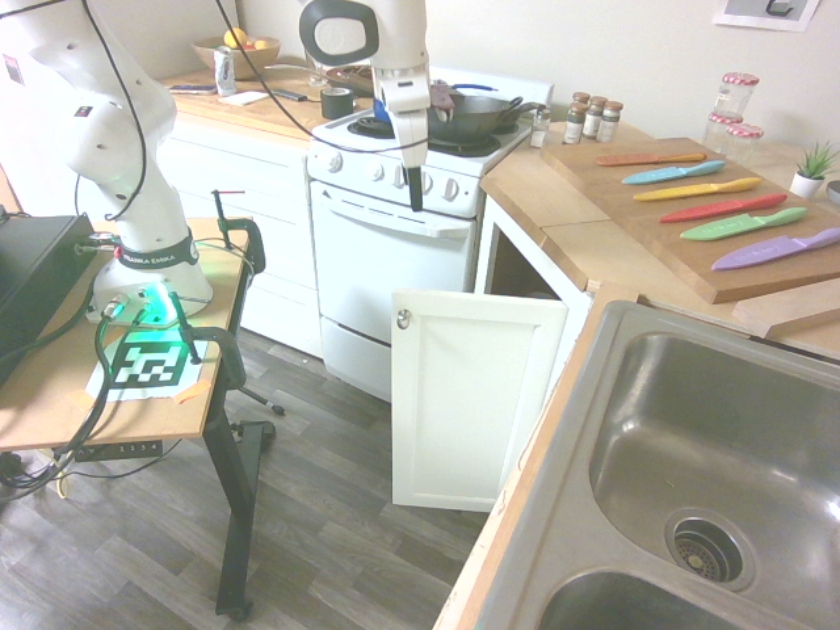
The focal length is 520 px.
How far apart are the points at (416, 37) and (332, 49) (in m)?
0.12
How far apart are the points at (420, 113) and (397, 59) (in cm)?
8.1
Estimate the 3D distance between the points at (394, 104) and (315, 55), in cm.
12.9
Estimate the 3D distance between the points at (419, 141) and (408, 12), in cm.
16.6
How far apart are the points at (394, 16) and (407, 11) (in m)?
0.02
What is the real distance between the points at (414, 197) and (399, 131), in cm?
14.0
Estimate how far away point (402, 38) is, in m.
0.72
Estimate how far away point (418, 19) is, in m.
0.71
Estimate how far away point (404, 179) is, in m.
0.94
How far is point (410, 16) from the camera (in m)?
0.71
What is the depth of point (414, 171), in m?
0.83
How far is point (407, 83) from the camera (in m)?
0.74
